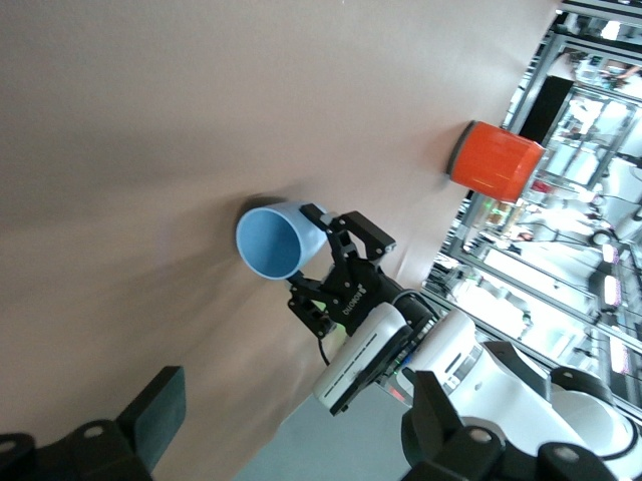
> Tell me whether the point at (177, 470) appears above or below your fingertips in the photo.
Below.
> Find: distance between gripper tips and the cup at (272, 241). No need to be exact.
Approximately 30 cm.
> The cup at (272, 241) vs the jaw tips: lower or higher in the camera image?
Higher.
